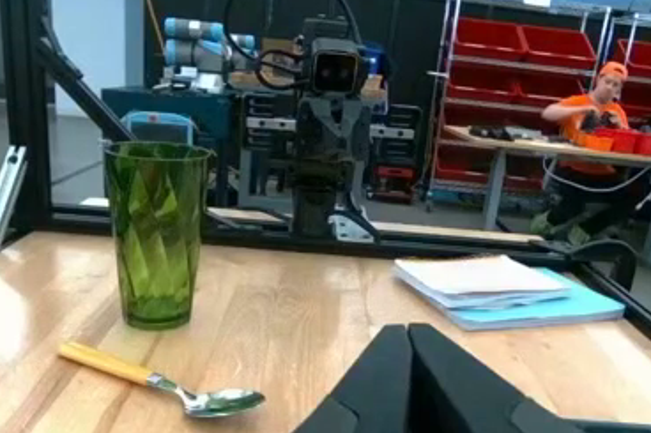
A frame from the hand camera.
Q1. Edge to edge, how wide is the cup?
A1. 0.072 m.

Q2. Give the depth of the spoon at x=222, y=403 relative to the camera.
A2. 0.391 m.

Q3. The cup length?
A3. 0.167 m.

